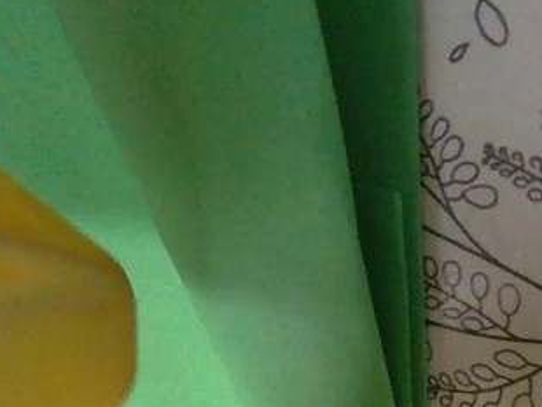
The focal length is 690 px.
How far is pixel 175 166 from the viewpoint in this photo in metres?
0.090

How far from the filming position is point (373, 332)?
0.249 feet

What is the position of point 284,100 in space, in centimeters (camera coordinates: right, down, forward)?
(0.1, -1.1, 7.6)

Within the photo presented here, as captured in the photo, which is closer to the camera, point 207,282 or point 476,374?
point 476,374

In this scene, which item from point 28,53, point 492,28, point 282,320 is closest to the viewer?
point 492,28

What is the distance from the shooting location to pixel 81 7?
9.7cm

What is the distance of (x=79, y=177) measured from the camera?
109 millimetres

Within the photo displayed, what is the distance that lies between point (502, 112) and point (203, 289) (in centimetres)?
4.6

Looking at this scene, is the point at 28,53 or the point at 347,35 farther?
the point at 28,53

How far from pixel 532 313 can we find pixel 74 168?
0.241ft

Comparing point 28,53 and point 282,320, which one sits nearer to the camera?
point 282,320

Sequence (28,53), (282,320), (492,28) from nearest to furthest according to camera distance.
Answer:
(492,28) → (282,320) → (28,53)

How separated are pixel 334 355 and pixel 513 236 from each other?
0.085 feet

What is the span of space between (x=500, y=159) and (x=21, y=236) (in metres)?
0.047

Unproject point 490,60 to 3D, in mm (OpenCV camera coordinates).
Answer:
(20, -13, 63)

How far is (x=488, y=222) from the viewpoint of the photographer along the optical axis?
6.6 cm

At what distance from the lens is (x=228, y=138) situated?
82mm

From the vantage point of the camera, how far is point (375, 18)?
69 mm

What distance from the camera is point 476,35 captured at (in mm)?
63

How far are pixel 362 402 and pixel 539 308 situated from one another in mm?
24

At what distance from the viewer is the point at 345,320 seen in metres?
0.077

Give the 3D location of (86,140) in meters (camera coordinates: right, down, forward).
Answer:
(-0.028, -0.009, 0.106)

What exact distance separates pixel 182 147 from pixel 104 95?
0.018m
